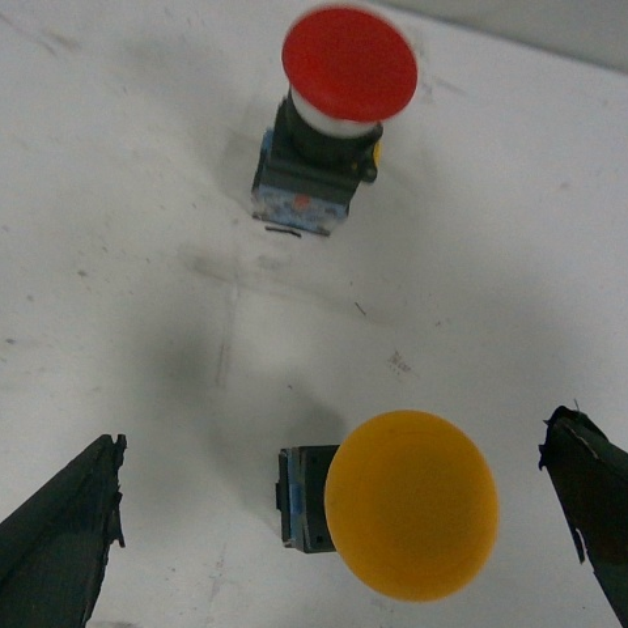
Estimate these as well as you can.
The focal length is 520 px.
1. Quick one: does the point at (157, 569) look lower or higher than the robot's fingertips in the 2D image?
Lower.
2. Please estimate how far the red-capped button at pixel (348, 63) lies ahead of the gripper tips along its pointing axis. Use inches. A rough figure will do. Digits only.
3
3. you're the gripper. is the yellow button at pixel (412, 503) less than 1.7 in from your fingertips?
Yes.
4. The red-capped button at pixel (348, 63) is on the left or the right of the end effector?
right
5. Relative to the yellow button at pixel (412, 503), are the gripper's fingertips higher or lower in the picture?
Higher.
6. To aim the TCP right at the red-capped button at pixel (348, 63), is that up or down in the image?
up
